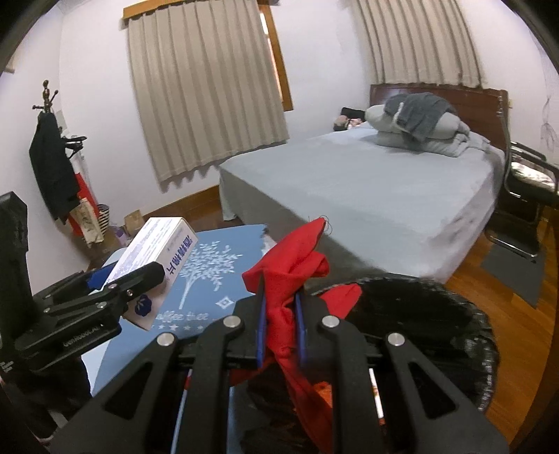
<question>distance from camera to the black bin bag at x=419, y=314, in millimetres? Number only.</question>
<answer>278</answer>
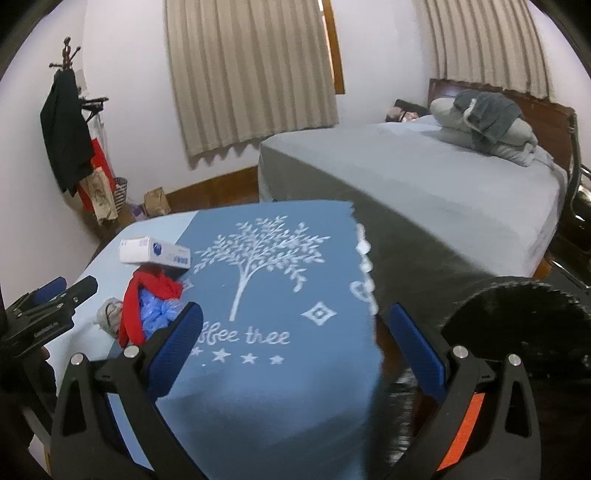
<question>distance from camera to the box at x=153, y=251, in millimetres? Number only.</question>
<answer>228</answer>
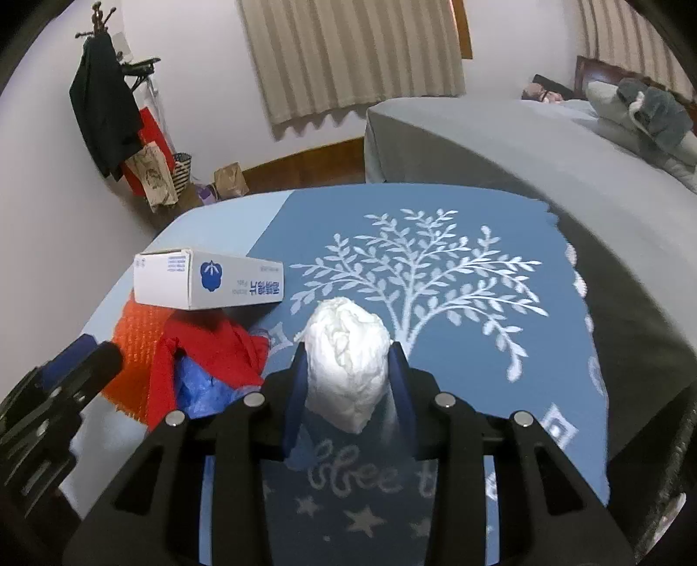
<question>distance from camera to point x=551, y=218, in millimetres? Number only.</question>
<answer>222</answer>
